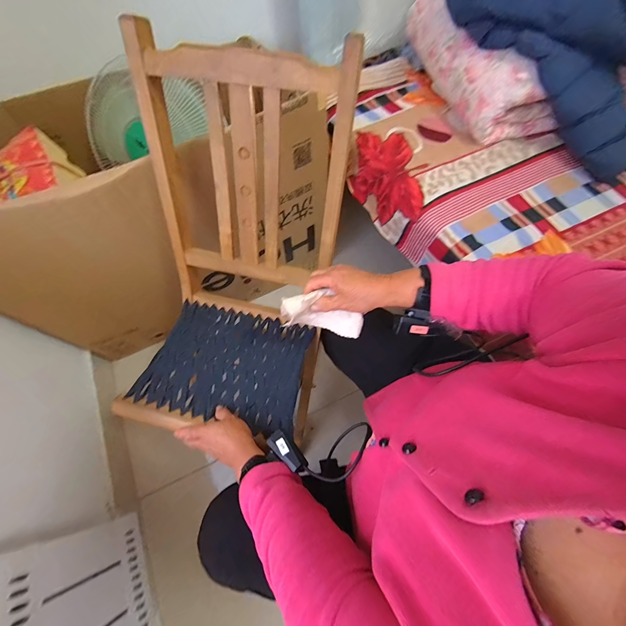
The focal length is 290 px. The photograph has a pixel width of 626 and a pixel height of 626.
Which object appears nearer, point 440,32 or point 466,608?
point 466,608

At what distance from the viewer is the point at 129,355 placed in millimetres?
1023

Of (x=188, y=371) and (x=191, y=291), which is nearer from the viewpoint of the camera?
(x=188, y=371)

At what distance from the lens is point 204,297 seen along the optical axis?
0.67 metres

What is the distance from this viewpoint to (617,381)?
185 millimetres

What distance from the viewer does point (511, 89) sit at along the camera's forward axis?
71.2 centimetres

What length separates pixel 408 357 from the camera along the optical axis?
2.043ft

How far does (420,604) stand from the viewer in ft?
0.66

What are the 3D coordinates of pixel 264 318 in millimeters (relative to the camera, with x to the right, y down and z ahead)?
(-107, 11, 645)

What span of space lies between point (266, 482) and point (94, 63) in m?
1.58

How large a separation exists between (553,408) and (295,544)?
0.30 m

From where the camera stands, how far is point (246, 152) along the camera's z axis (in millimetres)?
461

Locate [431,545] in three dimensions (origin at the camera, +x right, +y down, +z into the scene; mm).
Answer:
(88, 174, 219)

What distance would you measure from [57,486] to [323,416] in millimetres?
705

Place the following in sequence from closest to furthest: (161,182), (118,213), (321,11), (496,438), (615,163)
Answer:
(496,438), (161,182), (118,213), (615,163), (321,11)

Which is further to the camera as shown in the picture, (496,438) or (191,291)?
(191,291)

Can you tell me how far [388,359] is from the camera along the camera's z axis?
64.2 cm

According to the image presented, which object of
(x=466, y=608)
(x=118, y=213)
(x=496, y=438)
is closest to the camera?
(x=466, y=608)

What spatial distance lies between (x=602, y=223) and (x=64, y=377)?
1438 millimetres

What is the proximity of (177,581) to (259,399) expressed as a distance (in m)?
0.71

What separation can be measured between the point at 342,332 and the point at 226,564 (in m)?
0.38

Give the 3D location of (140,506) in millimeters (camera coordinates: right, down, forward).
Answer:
(-500, 561, 850)

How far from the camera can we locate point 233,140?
454mm
